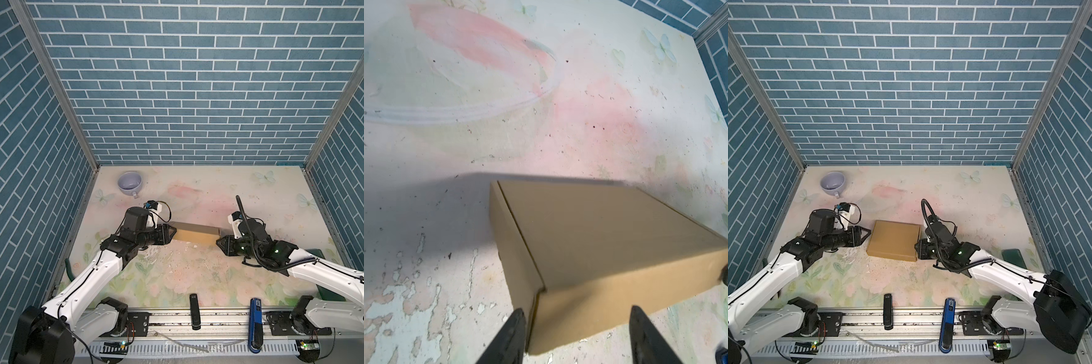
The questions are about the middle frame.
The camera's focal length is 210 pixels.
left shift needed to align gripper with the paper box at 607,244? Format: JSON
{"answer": false}
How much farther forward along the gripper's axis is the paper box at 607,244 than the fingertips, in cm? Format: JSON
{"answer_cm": 6.0}
